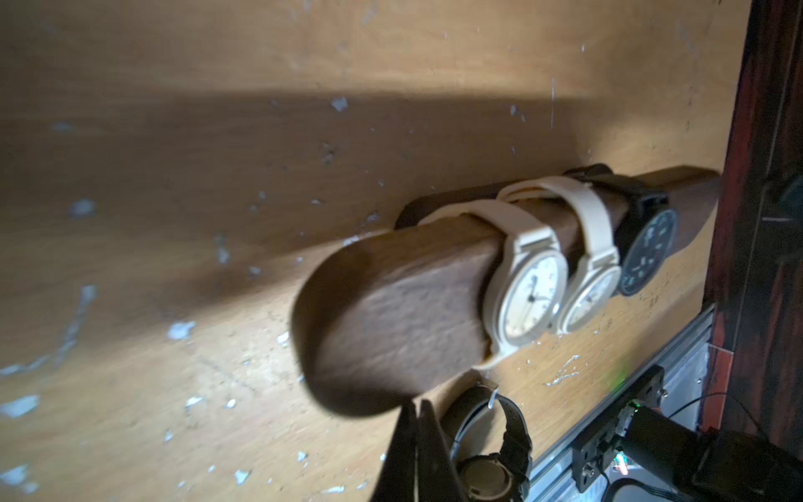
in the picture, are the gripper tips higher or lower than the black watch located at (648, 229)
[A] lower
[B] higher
[A] lower

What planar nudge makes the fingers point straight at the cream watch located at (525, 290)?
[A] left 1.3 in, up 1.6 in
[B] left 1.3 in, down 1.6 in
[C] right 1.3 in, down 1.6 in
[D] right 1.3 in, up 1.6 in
[D] right 1.3 in, up 1.6 in

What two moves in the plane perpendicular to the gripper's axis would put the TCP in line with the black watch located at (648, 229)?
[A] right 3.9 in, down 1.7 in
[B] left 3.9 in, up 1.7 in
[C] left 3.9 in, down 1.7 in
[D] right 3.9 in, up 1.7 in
[D] right 3.9 in, up 1.7 in

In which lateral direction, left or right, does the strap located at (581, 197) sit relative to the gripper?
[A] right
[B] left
[A] right

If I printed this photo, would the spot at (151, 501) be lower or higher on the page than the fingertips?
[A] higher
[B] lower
[B] lower

